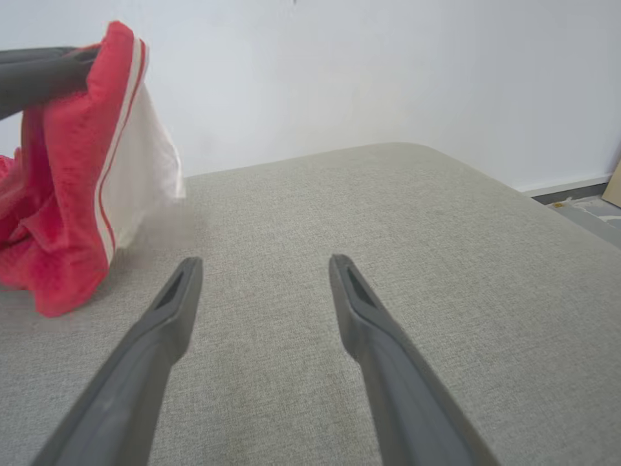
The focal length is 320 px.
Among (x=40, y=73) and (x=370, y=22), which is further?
(x=370, y=22)

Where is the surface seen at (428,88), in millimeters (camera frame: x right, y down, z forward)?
(249, -307, 695)

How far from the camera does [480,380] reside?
0.612ft

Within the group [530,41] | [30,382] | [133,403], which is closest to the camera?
[133,403]

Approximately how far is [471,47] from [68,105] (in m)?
0.758

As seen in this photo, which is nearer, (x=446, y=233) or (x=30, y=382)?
(x=30, y=382)

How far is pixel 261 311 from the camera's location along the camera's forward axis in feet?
0.725

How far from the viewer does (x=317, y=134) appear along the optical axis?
67.9 cm

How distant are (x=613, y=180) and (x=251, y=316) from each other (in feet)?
4.274

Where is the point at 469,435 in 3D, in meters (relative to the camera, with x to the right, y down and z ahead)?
(0.027, 0.035, 0.056)

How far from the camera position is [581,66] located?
77.7cm

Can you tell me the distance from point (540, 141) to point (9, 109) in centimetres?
105.4

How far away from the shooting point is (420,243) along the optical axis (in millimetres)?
282

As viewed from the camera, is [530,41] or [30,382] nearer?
[30,382]

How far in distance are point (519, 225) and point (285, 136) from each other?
0.469 metres

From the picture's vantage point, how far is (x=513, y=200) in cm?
34.9

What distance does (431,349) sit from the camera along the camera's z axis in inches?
7.95

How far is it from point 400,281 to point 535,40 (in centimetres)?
76.8

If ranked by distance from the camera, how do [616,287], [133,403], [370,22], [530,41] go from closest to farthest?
[133,403] → [616,287] → [370,22] → [530,41]

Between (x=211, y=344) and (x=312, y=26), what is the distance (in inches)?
22.81

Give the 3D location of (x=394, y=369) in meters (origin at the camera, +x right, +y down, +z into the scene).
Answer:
(0.018, 0.029, 0.070)

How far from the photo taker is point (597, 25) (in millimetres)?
728

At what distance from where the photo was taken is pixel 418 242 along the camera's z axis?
283mm
